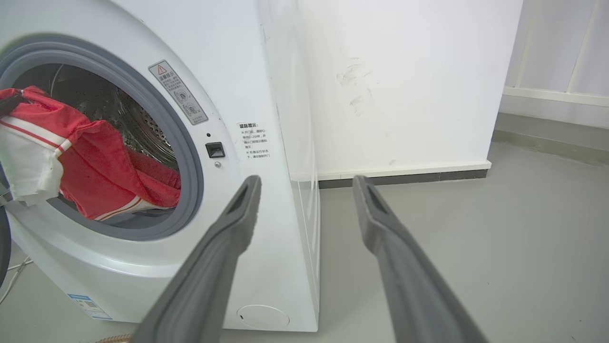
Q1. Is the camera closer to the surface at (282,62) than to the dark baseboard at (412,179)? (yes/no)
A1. yes

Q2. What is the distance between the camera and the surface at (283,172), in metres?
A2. Approximately 0.311 metres.

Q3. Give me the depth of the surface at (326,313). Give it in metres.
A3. The depth is 0.581 metres.

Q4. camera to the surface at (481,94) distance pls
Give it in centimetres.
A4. That's 80.8 centimetres.

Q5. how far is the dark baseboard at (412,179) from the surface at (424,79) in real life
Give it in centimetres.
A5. Looks like 40.3 centimetres.

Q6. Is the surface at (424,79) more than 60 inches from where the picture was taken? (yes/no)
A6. no

